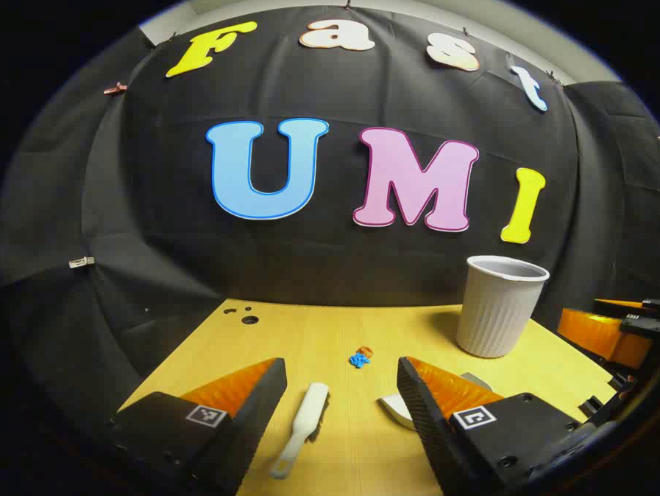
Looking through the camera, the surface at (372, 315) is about 71 cm away.
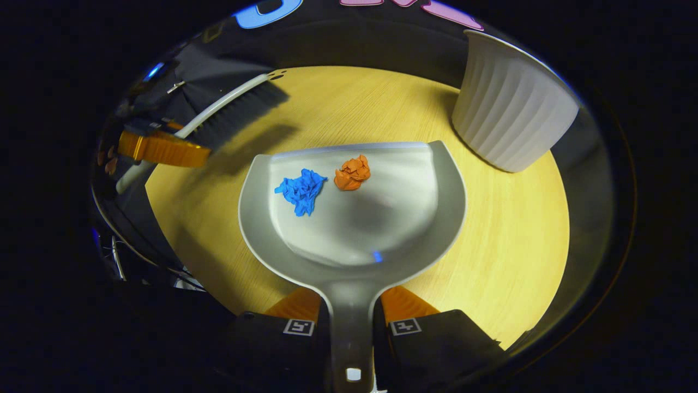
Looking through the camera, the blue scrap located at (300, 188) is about 17 cm away.
